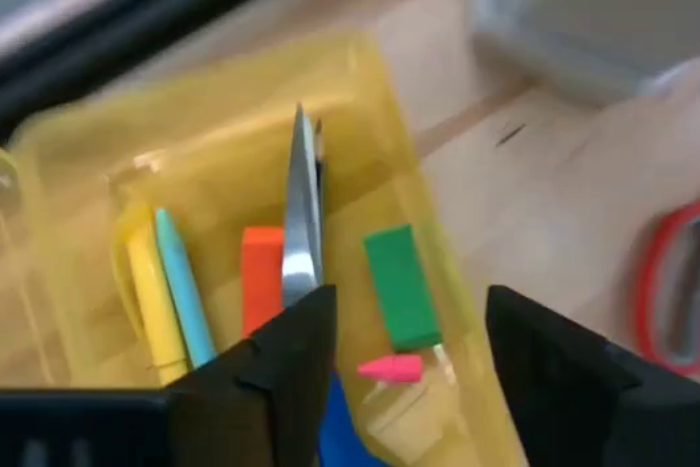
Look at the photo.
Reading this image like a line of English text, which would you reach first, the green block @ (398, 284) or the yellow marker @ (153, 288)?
the yellow marker
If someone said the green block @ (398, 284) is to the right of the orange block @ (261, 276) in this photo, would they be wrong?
no
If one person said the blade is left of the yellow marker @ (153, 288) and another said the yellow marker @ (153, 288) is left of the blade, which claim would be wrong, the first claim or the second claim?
the first claim
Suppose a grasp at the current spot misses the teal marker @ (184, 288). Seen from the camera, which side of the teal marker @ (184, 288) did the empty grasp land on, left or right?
right
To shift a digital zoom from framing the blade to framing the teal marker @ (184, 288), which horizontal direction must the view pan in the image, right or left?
left
